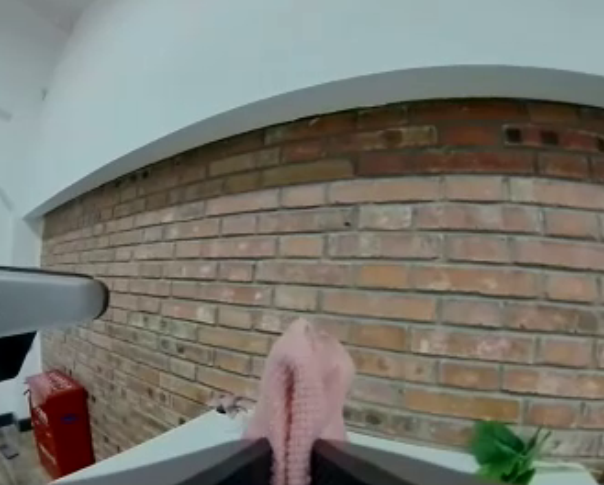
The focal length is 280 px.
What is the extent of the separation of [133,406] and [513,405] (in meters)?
1.14

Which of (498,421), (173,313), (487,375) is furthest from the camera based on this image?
(173,313)

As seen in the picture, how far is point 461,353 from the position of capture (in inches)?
17.35

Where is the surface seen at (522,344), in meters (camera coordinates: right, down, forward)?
(0.399, 0.164, 0.399)

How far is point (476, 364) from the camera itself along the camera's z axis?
425 millimetres

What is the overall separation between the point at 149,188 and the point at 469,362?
1.05 metres

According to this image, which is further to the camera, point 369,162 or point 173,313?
point 173,313

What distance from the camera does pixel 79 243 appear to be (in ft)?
3.67

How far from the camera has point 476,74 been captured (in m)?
0.41

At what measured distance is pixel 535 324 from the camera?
1.303 feet

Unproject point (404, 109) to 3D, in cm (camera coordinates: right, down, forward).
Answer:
(21.8, -29.2, 57.4)

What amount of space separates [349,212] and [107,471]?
2.109 ft

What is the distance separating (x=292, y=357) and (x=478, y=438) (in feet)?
1.66

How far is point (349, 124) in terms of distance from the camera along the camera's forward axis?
62.3 cm

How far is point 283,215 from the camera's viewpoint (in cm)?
65.3

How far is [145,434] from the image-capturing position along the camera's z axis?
0.75m

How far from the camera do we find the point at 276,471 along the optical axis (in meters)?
0.08

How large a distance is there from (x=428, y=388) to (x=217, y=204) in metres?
0.67

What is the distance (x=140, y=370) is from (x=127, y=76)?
3.459 ft

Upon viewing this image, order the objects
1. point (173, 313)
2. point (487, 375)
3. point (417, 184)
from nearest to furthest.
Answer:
1. point (487, 375)
2. point (417, 184)
3. point (173, 313)

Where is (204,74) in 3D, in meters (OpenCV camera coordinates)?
(-0.239, -0.435, 0.657)

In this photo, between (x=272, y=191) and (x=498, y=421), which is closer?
(x=498, y=421)

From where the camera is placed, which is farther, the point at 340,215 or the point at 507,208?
the point at 340,215
